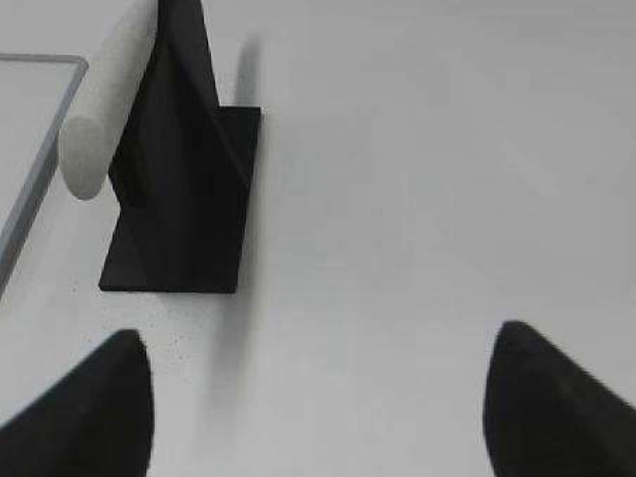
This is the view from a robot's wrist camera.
Tell me the gap between the fingertips and the holder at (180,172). -> About 28.8 centimetres straight-line.
